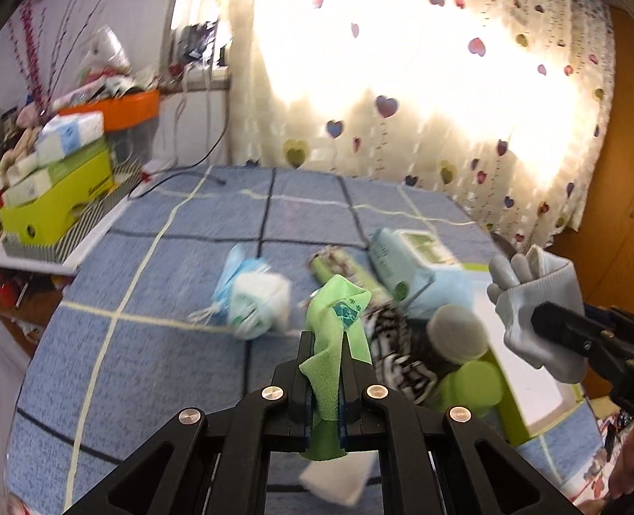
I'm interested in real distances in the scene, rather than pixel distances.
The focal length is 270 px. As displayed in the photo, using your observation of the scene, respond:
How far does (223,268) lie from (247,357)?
13.5cm

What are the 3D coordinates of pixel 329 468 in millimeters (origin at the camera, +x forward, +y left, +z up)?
(151, -9, -154)

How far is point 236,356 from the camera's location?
0.240 meters

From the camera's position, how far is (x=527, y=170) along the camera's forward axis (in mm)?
731

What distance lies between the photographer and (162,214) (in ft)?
1.343

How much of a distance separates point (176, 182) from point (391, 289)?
0.488 metres

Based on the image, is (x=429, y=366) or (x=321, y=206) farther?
(x=321, y=206)

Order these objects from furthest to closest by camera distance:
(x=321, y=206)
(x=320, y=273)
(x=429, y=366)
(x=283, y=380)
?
(x=321, y=206)
(x=320, y=273)
(x=429, y=366)
(x=283, y=380)

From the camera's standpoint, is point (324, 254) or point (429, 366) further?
point (324, 254)

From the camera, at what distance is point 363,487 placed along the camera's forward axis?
0.471 ft

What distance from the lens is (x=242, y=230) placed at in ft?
1.328

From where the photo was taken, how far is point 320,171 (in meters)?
0.664

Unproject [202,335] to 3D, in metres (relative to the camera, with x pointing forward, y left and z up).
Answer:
(0.249, 0.118, -0.079)

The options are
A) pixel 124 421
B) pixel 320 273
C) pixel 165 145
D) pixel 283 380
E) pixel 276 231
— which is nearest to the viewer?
pixel 283 380

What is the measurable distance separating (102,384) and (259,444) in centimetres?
24.0

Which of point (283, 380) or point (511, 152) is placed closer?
point (283, 380)

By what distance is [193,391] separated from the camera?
0.201m

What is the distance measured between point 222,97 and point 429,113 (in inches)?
22.18

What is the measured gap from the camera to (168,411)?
0.180 metres

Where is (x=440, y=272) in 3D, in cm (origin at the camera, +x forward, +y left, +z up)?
(28.5, -14.2, -1.6)

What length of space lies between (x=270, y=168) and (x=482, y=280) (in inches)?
20.58

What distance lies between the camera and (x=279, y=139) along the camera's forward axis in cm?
62.5

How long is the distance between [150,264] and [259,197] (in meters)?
0.253
